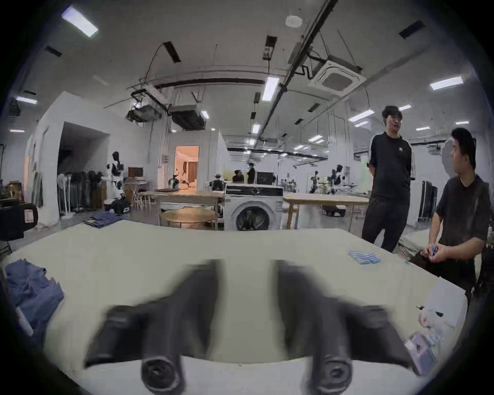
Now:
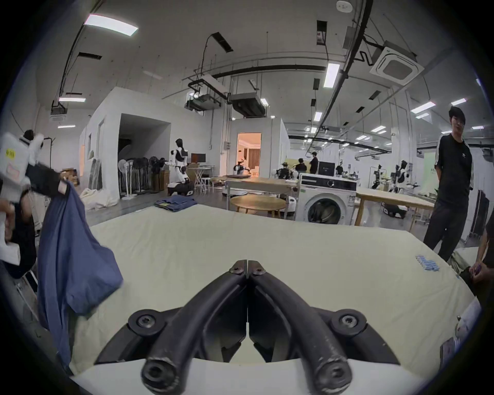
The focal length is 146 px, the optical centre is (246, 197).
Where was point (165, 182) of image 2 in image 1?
[102, 199]
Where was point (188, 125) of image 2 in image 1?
[127, 137]
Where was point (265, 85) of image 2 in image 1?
[206, 98]
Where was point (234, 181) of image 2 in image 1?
[163, 195]
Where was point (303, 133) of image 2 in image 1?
[242, 145]
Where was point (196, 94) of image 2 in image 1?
[138, 104]
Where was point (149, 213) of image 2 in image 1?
[76, 230]
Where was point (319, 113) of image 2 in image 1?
[258, 126]
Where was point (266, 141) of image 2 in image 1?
[204, 154]
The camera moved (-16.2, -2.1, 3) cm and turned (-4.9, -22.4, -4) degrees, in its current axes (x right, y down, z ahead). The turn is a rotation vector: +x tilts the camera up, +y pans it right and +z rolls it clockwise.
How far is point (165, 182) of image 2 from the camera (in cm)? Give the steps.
Match in image 1: (102, 199)
Lens distortion: too large to triangulate
Depth by eye ≈ 437.5 cm
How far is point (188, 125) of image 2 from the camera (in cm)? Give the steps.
Match in image 1: (127, 137)
Lens distortion: too large to triangulate
Depth by eye ≈ 493.7 cm
